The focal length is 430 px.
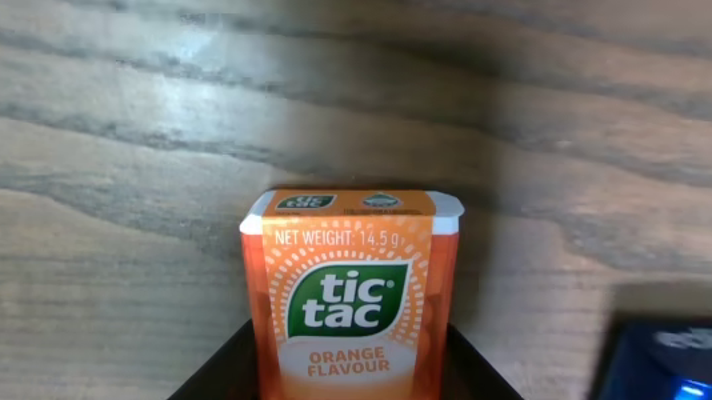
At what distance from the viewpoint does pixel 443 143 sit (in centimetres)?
9.0

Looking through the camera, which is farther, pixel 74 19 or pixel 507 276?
pixel 507 276

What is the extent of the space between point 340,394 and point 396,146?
49 mm

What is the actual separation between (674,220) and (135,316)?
0.408ft

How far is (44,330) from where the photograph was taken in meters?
0.10

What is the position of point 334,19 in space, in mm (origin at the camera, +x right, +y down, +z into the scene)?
(-4, -34, 81)

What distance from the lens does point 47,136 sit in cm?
8.5

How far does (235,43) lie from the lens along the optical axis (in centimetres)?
8.1

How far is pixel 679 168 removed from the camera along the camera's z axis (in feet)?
0.31

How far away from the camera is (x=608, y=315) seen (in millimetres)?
106

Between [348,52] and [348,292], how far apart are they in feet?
0.15

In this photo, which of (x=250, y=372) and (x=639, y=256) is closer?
(x=250, y=372)

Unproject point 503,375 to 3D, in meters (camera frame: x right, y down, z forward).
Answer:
(0.037, 0.044, 0.110)

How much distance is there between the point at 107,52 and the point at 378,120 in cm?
5.4

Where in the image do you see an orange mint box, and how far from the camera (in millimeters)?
(354, 308), 77 millimeters

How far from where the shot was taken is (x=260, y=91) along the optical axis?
84 millimetres

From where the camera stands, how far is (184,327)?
0.329 feet

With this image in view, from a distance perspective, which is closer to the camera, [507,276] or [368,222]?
[368,222]
